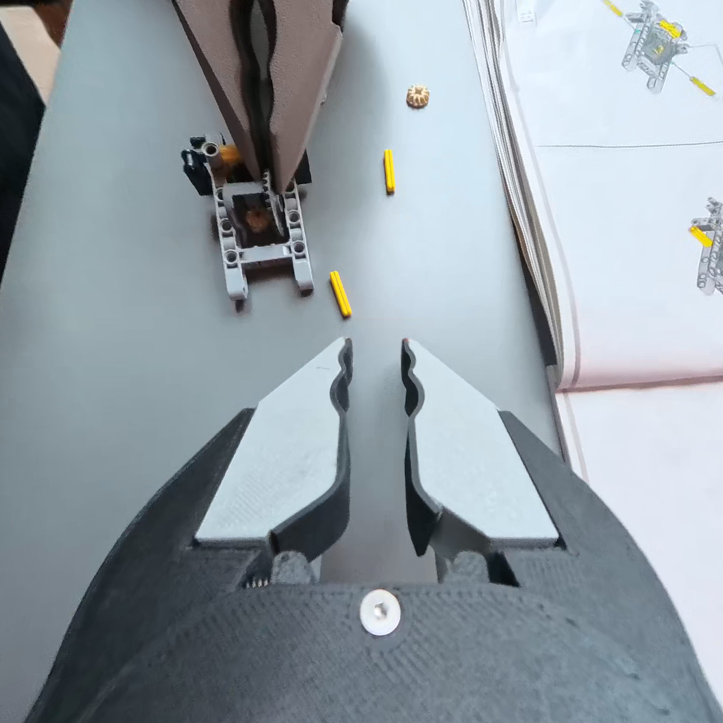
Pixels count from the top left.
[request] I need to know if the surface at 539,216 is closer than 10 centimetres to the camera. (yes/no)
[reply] No.
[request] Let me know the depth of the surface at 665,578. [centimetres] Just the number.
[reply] 12.7
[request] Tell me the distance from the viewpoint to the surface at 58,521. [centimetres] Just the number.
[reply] 15.8
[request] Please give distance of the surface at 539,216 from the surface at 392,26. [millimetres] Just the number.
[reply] 156
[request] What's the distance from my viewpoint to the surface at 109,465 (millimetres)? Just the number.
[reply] 162
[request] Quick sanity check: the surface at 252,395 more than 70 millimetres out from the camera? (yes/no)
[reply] Yes.
